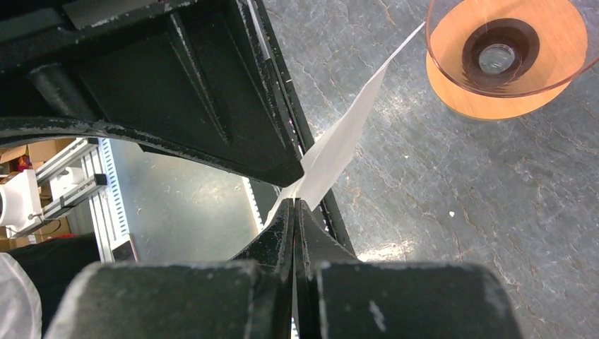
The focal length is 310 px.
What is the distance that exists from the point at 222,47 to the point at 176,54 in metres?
0.017

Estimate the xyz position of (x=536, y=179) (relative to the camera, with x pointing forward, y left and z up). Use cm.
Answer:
(37.3, -29.5, -1.2)

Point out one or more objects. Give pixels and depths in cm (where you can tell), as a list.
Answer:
- orange dripper (505, 53): 28.7 cm
- filter (347, 138)

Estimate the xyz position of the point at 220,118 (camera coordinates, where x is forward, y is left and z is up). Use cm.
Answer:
(11.6, 3.0, 2.0)

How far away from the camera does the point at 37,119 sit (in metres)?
0.084

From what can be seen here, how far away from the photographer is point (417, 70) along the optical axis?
1.433ft

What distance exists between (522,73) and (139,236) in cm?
73.0

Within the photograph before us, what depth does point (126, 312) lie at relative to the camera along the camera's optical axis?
0.031 meters

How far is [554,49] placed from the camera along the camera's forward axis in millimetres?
253

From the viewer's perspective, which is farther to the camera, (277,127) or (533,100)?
(533,100)

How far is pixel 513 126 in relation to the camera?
38.4 cm

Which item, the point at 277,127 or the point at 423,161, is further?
the point at 423,161

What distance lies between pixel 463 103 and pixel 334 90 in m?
0.242

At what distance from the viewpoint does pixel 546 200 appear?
0.369m

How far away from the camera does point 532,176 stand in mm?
375

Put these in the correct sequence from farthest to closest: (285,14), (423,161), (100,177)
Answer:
(100,177), (285,14), (423,161)

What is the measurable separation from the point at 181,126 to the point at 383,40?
0.427 meters

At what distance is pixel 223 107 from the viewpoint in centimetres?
11.7
